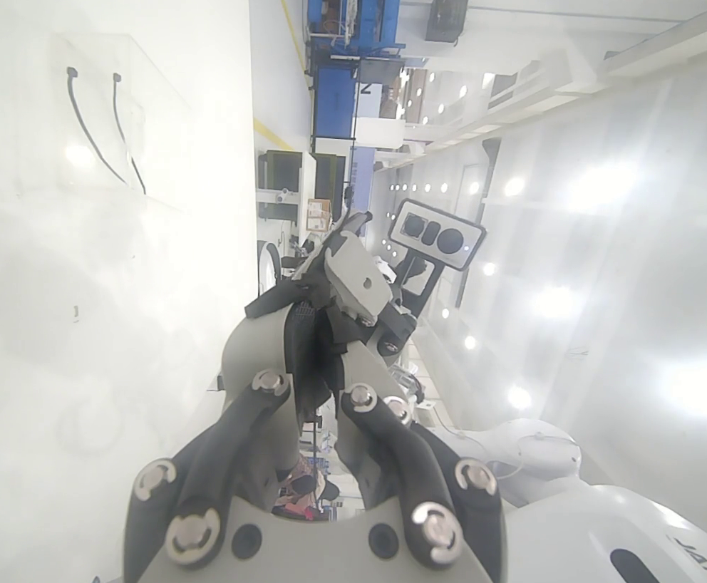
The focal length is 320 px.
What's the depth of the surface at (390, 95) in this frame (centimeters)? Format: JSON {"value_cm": 581.7}
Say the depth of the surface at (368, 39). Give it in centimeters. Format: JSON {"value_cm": 477.9}
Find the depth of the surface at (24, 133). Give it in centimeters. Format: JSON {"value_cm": 16.9}
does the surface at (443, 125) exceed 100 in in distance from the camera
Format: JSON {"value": true}
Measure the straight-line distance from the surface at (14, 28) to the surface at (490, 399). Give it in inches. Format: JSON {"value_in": 240.3}
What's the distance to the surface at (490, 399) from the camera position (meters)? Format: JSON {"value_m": 5.410}
